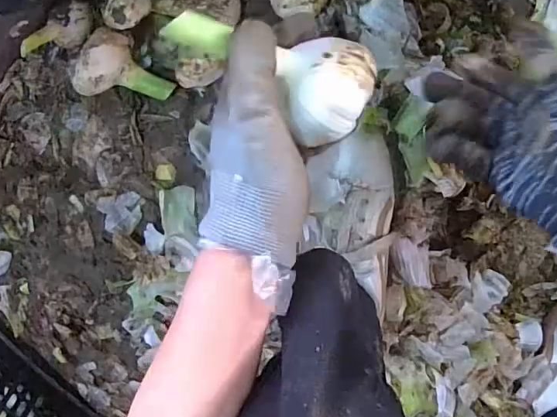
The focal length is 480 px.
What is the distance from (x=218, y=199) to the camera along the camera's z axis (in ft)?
0.83

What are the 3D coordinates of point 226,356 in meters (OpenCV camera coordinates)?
(-0.029, 0.076, 0.241)

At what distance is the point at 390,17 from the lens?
38.4 cm

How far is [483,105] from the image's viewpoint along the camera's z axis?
29.7 centimetres

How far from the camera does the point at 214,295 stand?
242 mm

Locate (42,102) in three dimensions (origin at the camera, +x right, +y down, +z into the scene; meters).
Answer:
(-0.292, -0.133, 0.521)

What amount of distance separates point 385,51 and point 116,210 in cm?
34.0

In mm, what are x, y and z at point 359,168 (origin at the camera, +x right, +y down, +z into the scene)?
(72, -36, 425)

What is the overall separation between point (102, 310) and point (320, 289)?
0.42m

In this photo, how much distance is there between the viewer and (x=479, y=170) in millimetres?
291

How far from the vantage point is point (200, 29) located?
23.9cm

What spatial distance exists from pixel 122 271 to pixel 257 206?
1.265 ft

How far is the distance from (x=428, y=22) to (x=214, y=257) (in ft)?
1.00

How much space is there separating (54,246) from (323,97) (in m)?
0.47

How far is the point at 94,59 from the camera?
1.395ft

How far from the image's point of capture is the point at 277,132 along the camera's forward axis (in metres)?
0.24

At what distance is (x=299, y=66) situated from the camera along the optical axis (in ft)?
0.86
